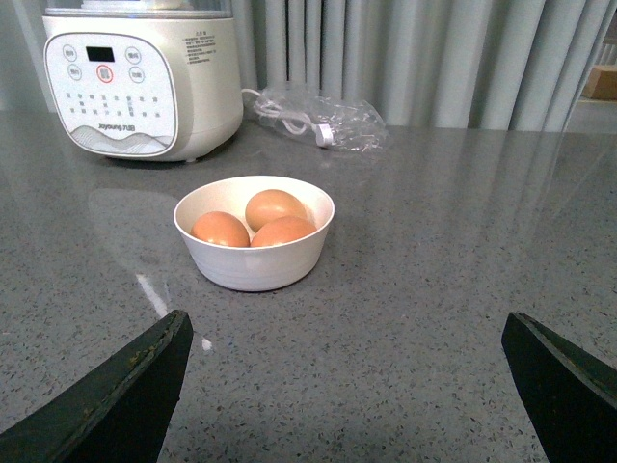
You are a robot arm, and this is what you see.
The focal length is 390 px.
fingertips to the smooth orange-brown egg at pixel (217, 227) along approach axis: 16.0 cm
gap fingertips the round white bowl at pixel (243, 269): 16.1 cm
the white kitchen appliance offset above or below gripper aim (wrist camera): Up by 1.7 cm
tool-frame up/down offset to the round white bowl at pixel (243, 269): Down by 7.6 cm
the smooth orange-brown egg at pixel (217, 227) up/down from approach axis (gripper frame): Down by 6.0 cm
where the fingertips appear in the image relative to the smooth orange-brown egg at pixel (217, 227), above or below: Below
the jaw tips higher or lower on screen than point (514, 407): Higher
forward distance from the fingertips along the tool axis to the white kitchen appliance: 36.0 cm
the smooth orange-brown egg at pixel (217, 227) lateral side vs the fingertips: Left
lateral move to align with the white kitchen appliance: Left by 18.4 cm
